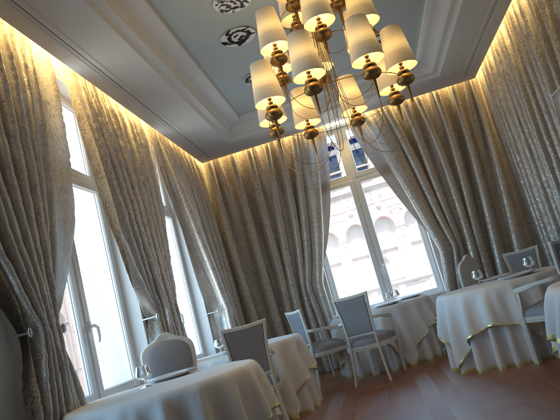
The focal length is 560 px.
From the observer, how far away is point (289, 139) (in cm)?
1007

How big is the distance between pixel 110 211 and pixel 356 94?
2.85m

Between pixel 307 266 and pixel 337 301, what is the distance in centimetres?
235

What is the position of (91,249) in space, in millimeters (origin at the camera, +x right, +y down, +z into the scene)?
(-2165, 449, 6410)

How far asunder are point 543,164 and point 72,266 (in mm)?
6244

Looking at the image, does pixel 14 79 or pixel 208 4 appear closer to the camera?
pixel 14 79

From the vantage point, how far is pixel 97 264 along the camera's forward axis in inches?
251

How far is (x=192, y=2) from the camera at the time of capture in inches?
222

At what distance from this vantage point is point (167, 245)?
23.1ft

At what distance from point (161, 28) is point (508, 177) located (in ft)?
20.7

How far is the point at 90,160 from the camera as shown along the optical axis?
5971mm

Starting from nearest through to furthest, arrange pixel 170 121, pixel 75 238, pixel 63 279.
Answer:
pixel 63 279 < pixel 75 238 < pixel 170 121

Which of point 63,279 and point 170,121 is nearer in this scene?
point 63,279

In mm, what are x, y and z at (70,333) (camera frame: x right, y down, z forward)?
(-6503, 3839, 17332)

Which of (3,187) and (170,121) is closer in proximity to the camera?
(3,187)

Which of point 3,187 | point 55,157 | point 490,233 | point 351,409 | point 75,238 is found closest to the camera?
point 3,187

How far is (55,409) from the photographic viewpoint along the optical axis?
3812mm

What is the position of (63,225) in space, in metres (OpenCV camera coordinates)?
(-1.89, 0.14, 4.88)

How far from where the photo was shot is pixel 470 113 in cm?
961

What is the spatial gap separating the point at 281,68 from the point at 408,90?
3.45 ft

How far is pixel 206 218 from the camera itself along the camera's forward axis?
9.10 m

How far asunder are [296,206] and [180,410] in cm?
656

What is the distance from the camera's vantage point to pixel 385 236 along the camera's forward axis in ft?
53.0
